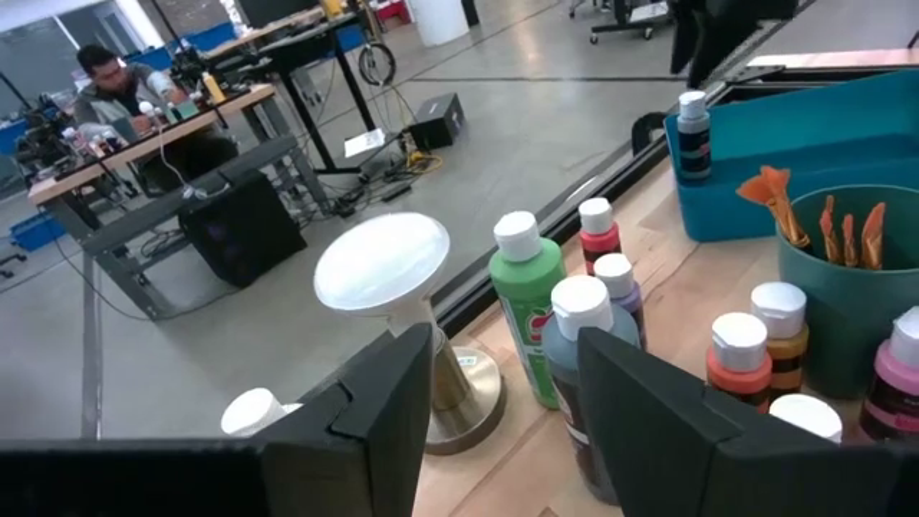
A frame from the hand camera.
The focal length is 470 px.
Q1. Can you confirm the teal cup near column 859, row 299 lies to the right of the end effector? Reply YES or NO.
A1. YES.

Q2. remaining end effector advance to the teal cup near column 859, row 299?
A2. 0.130 meters.

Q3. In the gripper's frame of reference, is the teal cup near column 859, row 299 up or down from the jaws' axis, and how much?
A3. Down: 0.047 meters.

